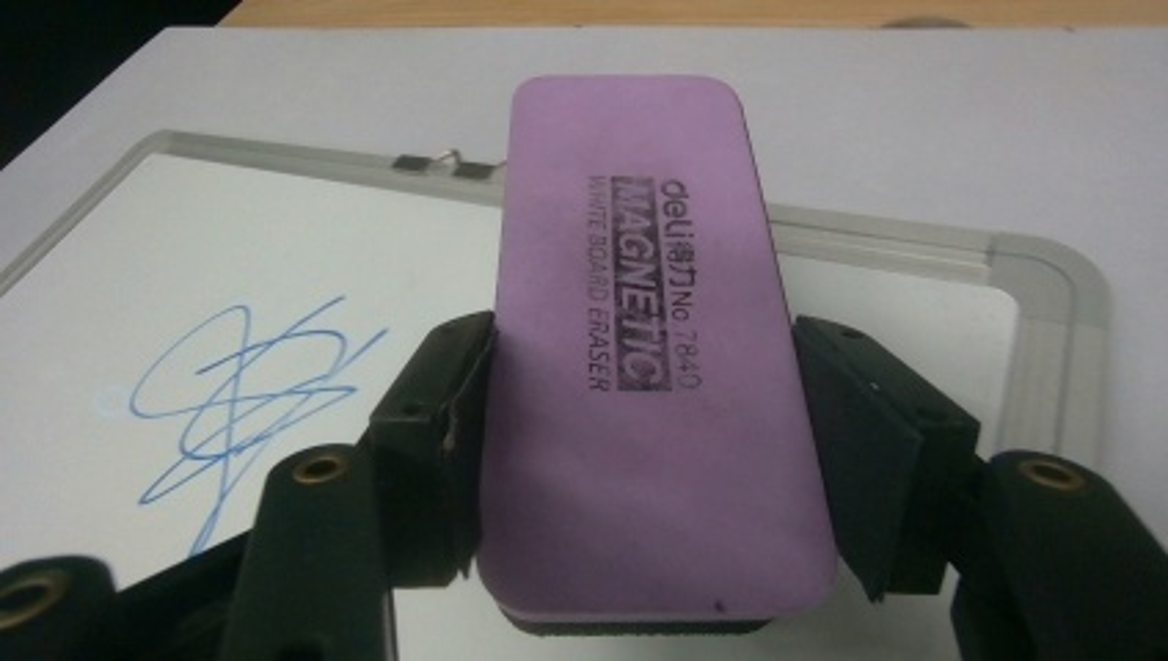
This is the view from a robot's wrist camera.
**If the image were flipped top-to-bottom, would the scribble lie to the left or right of the purple eraser?**
left

**Which way, left or right in the camera view, would the scribble need to slide to close the horizontal gap with the purple eraser?**
right

**Which of the scribble or the purple eraser could the wrist camera touch with a longer straight move?**
the scribble

